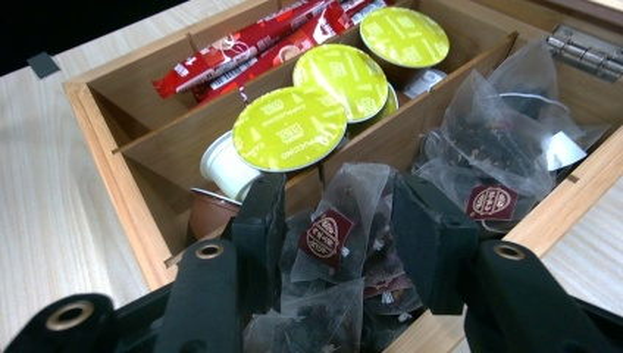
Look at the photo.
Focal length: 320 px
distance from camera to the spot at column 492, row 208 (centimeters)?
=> It's 13.3 centimeters away.
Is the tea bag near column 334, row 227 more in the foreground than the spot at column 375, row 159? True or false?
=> true
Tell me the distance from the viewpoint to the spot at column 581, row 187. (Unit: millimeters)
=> It's roughly 119 millimeters from the lens.
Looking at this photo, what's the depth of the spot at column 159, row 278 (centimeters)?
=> Approximately 10.6 centimeters.
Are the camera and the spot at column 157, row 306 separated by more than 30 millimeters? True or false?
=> true
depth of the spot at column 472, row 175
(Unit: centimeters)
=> 14.8 centimeters, roughly.
